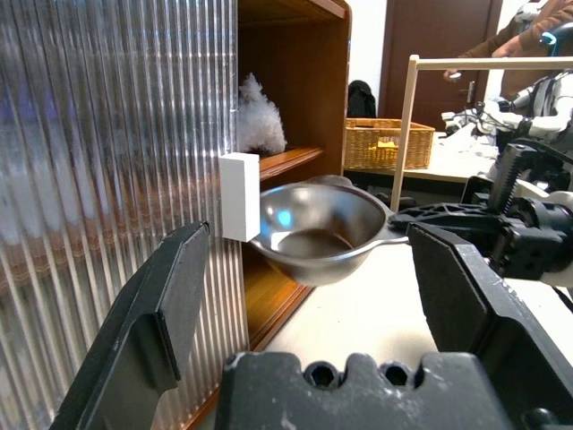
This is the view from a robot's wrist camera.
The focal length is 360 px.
how much deeper in the frame is the point at (x=235, y=176) than the point at (x=534, y=378)
A. 28 cm
B. 18 cm
Answer:
B. 18 cm
Please identify which of the point at (x=230, y=183) and the point at (x=428, y=359) is nearest the camera.
A. the point at (x=230, y=183)
B. the point at (x=428, y=359)
Answer:
B. the point at (x=428, y=359)
What's the camera depth reading for the point at (x=144, y=355)?
A. 7 cm
B. 11 cm
Answer:
A. 7 cm
